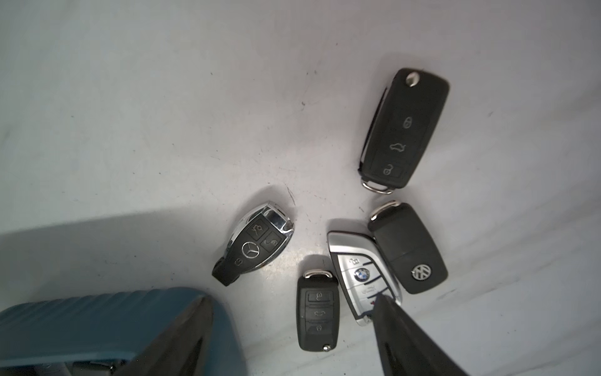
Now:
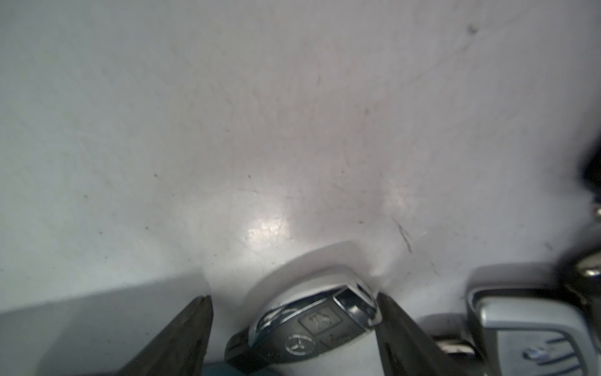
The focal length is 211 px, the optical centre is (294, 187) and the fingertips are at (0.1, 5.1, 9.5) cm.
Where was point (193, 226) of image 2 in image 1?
[184, 174]
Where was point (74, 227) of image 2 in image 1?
[120, 168]
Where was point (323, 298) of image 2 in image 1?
[258, 214]
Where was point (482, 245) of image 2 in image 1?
[329, 205]
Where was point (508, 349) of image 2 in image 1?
[346, 269]
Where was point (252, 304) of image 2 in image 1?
[218, 239]
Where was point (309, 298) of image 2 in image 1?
[251, 216]
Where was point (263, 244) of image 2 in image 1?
[219, 191]
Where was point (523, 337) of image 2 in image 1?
[351, 260]
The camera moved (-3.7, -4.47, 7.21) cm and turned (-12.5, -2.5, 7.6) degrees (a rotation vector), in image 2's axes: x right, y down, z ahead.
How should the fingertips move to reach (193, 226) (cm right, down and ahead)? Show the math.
In image 1: (184, 174)
Lens distortion: small
Corrected for the turn = (184, 174) rotated by (12.5, 2.5, -7.6) degrees = (189, 142)
Disparity in y = 142 - 226 = -84 px
Pixels from centre = 142 - 187 = -45 px
Depth = (focal length * move down - pixels from centre * move ahead) / disparity = (211 * (-4.47) - (-45) * 7.21) / (-84) = (-943.17 - (-324.45)) / (-84) = -618.72 / (-84) = 7.4 cm
Right of the camera: about -3.5 cm
Down from the camera: about 1.2 cm
Offset = (right, down, depth) - fingertips = (-3.5, 1.2, 7.4) - (0.1, 5.1, 9.5) = (-3.6, -3.9, -2.1) cm
Between the fingers? no
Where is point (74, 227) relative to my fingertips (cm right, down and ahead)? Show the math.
In image 1: (120, 168)
Lens distortion: small
Corrected for the turn = (120, 168) rotated by (12.5, 2.5, -7.6) degrees = (126, 145)
Disparity in y = 145 - 227 = -82 px
Pixels from centre = 145 - 187 = -42 px
Depth = (focal length * move down - pixels from centre * move ahead) / disparity = (211 * (-4.47) - (-42) * 7.21) / (-82) = (-943.17 - (-302.82)) / (-82) = -640.35 / (-82) = 7.8 cm
Right of the camera = (x - centre x) * depth / focal length = (74 - 294) * 7.8 / 211 = -8.1 cm
Down from the camera = (y - centre y) * depth / focal length = (227 - 187) * 7.8 / 211 = 1.5 cm
Offset = (right, down, depth) - fingertips = (-8.1, 1.5, 7.8) - (0.1, 5.1, 9.5) = (-8.2, -3.6, -1.7) cm
Between the fingers? no
